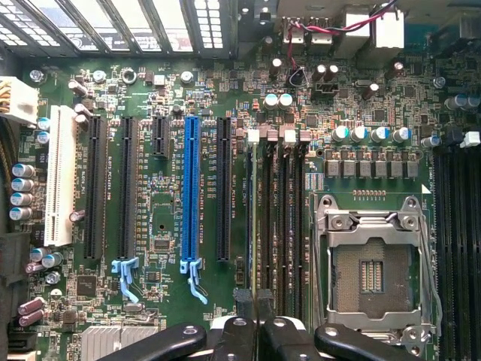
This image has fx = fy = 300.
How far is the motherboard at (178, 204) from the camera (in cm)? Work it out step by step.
True span ≈ 26.9 cm
Edges: (18, 203), (435, 208)
Span in the image = √((435 - 18)² + (208 - 203)²) = 417 px
Distance from the camera = focal length × true span / span in the image = 300 × 26.9 / 417 = 19.4 cm
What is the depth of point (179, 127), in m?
0.196
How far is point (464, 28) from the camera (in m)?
0.178
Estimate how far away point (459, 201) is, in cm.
19.4
